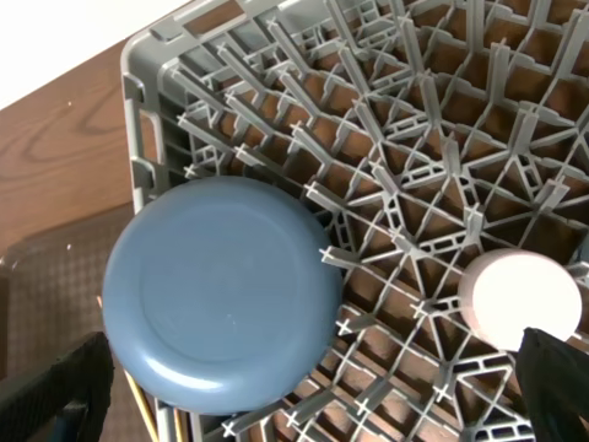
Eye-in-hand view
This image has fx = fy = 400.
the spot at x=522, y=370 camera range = 4 inches
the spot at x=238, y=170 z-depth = 17 inches
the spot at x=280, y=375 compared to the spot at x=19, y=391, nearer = the spot at x=19, y=391
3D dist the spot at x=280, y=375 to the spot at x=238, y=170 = 9 inches
